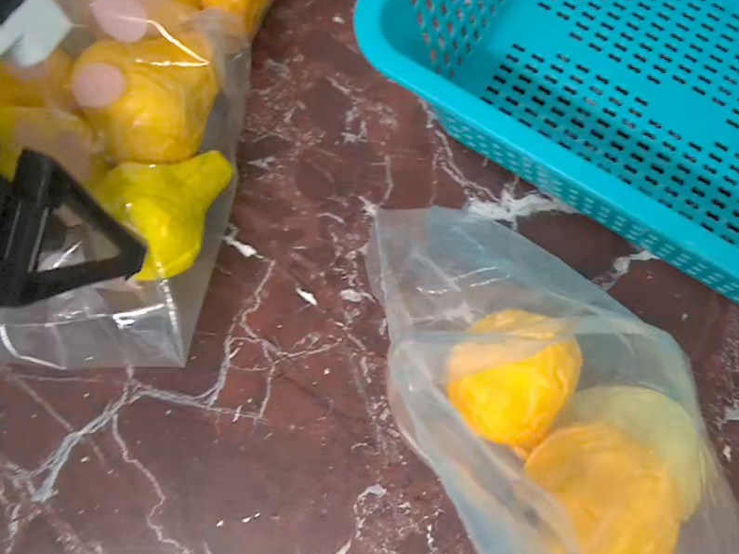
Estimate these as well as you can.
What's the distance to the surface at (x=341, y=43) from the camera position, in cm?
About 46.8 cm.
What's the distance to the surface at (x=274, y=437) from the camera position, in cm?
It's about 39.4 cm away.
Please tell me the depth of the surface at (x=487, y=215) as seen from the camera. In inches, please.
Approximately 16.3 in.
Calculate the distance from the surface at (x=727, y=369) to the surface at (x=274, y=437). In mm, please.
Around 285 mm, point to point.
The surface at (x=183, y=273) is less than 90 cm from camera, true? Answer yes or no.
Yes.
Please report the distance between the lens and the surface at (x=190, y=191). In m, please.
About 0.398 m from the camera.
